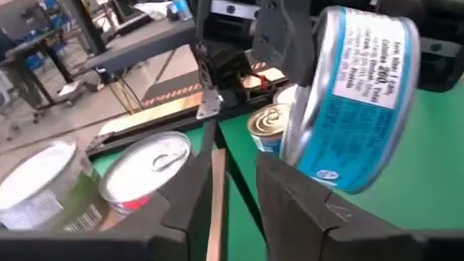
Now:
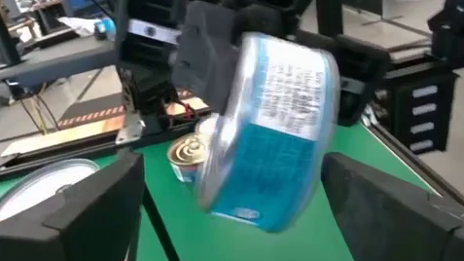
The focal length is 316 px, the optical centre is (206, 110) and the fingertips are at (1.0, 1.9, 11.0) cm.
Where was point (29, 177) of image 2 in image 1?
[128, 150]
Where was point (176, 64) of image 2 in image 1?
[255, 39]
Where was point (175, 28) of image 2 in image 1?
[254, 4]
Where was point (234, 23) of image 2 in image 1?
out of view
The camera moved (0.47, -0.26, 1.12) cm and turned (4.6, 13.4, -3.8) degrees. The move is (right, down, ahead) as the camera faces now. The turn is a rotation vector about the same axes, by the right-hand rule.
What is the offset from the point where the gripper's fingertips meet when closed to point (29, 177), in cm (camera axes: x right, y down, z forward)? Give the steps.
Same point in image 1: (128, 150)
Lens distortion: small, but the shift is too small to rely on once the turn is undone
Depth ≈ 26.1 cm
Right of the camera = (x − centre x) × depth ÷ focal length = (29 − 206) × 26.1 ÷ 316 = -14.6 cm
Down from the camera = (y − centre y) × depth ÷ focal length = (177 − 110) × 26.1 ÷ 316 = 5.5 cm
From the fingertips = (right, down, depth) − fingertips = (-14.6, 5.5, 26.1) − (1.0, 1.9, 11.0) = (-15.6, 3.6, 15.1) cm
If I closed now, would that point be between the fingertips? no
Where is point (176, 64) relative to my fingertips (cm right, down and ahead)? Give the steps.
Same point in image 1: (255, 39)
Lens distortion: small
With the camera's turn undone = (255, 39) rotated by (-4.6, -13.4, 3.8) degrees = (184, 67)
Parallax in x = 184 − 176 = 8 px, too small to triangulate
Depth ≈ 20.3 cm
Right of the camera = (x − centre x) × depth ÷ focal length = (176 − 206) × 20.3 ÷ 316 = -1.9 cm
Down from the camera = (y − centre y) × depth ÷ focal length = (64 − 110) × 20.3 ÷ 316 = -3.0 cm
From the fingertips = (right, down, depth) − fingertips = (-1.9, -3.0, 20.3) − (1.0, 1.9, 11.0) = (-2.9, -4.9, 9.3) cm
If I closed now, would that point be between the fingertips? no
